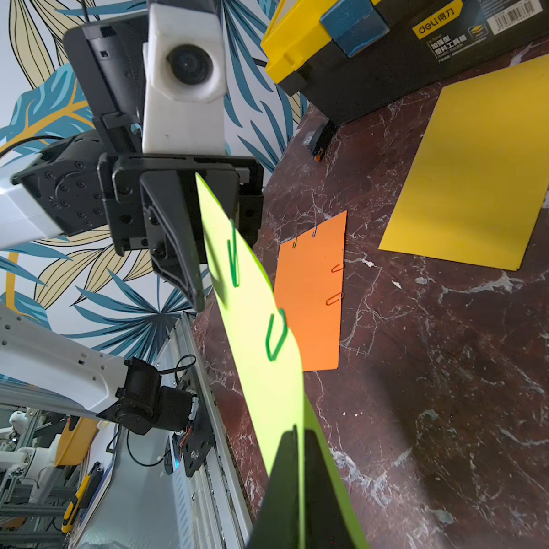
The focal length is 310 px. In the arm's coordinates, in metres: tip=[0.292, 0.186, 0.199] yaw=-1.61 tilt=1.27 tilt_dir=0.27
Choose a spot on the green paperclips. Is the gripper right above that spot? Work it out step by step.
Green paperclips: at (275, 335)
Going straight down, the gripper lands at: (506, 495)
Gap right in the picture ≈ 0.006 m (measured in the arm's xy plane; from this camera angle, the point appears left of the landing spot)
Gap up in the picture ≈ 0.027 m
Picture right, in the arm's axes = (cos(yaw), sin(yaw)) = (cos(-1.61), sin(-1.61)) = (-0.039, -0.999)
Picture up, in the arm's axes = (-sin(yaw), cos(yaw)) = (0.999, -0.039)
Move = gap right × picture right + gap up × picture up = 0.006 × (-0.039, -0.999) + 0.027 × (0.999, -0.039) = (0.027, -0.007) m
Target = tip + move = (0.292, 0.186) + (0.027, -0.007) = (0.319, 0.179) m
Length of the move = √(0.027² + (-0.007)²) = 0.028 m
Lined up (within 0.02 m)? 0.028 ≥ 0.02, so no
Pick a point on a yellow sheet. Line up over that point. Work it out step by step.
Yellow sheet: at (482, 157)
Going straight down, the gripper lands at: (506, 495)
Gap right in the picture ≈ 0.083 m (measured in the arm's xy plane; from this camera angle, the point appears left of the landing spot)
Gap up in the picture ≈ 0.258 m
Picture right, in the arm's axes = (cos(yaw), sin(yaw)) = (cos(-1.61), sin(-1.61)) = (-0.039, -0.999)
Picture up, in the arm's axes = (-sin(yaw), cos(yaw)) = (0.999, -0.039)
Move = gap right × picture right + gap up × picture up = 0.083 × (-0.039, -0.999) + 0.258 × (0.999, -0.039) = (0.255, -0.093) m
Target = tip + move = (0.292, 0.186) + (0.255, -0.093) = (0.547, 0.093) m
Length of the move = √(0.255² + (-0.093)²) = 0.271 m
Lined up before the move (within 0.02 m)? 0.271 ≥ 0.02, so no
